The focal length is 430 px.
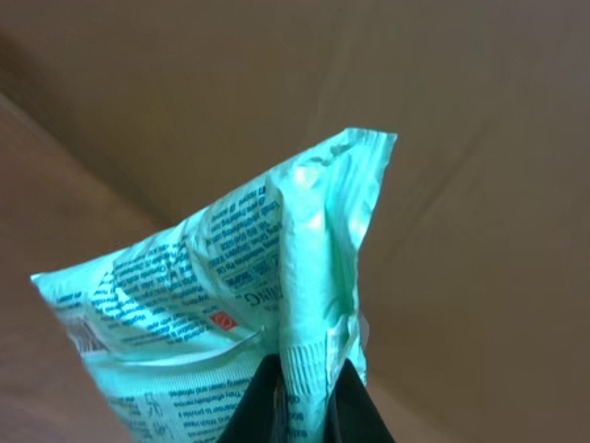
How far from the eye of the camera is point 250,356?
10.7 centimetres

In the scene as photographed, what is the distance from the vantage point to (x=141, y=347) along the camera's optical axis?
11.8cm

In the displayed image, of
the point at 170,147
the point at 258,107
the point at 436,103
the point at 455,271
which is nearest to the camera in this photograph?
the point at 436,103

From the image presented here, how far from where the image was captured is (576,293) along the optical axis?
0.37 m

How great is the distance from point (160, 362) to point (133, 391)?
13 mm

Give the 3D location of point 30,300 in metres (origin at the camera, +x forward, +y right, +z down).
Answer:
(0.489, -0.296, 0.089)

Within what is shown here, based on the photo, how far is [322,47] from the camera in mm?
384

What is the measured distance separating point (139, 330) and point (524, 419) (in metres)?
0.49

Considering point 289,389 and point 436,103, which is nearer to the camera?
point 289,389

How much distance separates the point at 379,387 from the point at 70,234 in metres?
0.45

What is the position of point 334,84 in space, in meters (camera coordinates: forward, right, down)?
(0.394, 0.037, -0.127)

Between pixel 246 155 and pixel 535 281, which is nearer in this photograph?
pixel 535 281

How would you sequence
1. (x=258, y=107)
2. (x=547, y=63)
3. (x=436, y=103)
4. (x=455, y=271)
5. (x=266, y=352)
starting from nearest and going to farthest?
(x=266, y=352) → (x=547, y=63) → (x=436, y=103) → (x=455, y=271) → (x=258, y=107)

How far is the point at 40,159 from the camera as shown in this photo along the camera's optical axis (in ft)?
2.09

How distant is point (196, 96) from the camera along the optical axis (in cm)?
48.9

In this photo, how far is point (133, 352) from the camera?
11.9cm

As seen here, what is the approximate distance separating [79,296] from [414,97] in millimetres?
319

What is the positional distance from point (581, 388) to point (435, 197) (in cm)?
24.2

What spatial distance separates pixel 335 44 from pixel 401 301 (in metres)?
0.28

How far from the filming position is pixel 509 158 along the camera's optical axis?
0.34m

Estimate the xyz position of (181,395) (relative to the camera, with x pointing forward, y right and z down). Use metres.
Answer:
(0.115, -0.030, 0.046)

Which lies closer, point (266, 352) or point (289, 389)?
point (289, 389)

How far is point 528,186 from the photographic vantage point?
346mm
